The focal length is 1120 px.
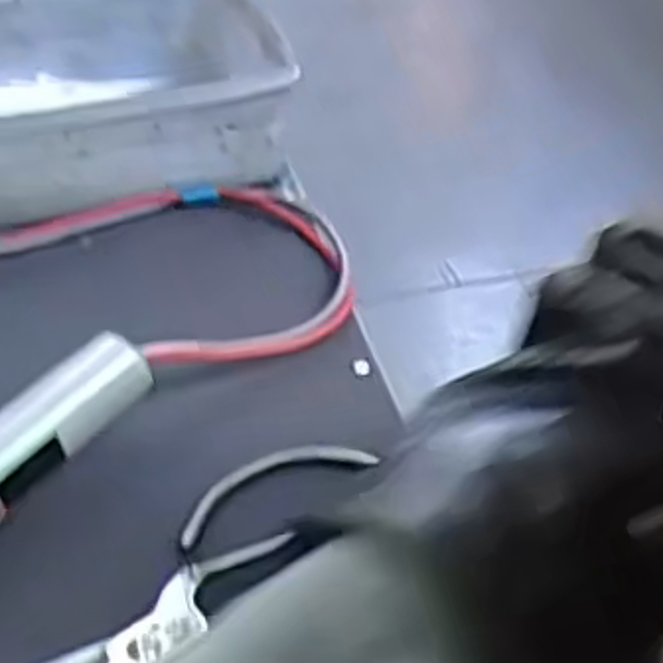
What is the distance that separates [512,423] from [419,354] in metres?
1.30

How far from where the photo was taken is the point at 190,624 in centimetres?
38.7

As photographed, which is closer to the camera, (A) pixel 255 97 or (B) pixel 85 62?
(A) pixel 255 97

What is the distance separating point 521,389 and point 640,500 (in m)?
0.04

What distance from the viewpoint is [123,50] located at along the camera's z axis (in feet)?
2.31

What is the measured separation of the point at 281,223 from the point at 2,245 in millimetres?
140

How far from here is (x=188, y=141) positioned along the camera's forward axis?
23.15 inches

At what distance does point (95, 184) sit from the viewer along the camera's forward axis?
593mm

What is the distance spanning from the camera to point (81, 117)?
559 millimetres

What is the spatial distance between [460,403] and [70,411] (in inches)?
7.04

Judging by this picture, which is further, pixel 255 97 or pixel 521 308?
pixel 521 308

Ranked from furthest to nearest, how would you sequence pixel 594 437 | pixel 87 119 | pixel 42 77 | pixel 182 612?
1. pixel 42 77
2. pixel 87 119
3. pixel 182 612
4. pixel 594 437

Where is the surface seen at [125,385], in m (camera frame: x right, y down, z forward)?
(-0.082, 0.022, 0.447)

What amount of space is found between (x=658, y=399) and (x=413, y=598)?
98mm

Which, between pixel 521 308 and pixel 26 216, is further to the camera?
pixel 521 308

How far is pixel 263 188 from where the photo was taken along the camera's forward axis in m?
0.63

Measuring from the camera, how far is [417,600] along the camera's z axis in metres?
0.26

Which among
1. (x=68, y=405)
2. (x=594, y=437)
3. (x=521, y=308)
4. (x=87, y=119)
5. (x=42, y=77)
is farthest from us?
(x=521, y=308)

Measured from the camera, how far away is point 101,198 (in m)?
0.60

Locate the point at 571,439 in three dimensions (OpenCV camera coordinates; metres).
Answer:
(0.065, 0.029, 0.304)

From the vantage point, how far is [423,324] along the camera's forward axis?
163.3 centimetres

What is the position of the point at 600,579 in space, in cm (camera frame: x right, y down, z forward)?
(7.4, 6.8, 30.6)
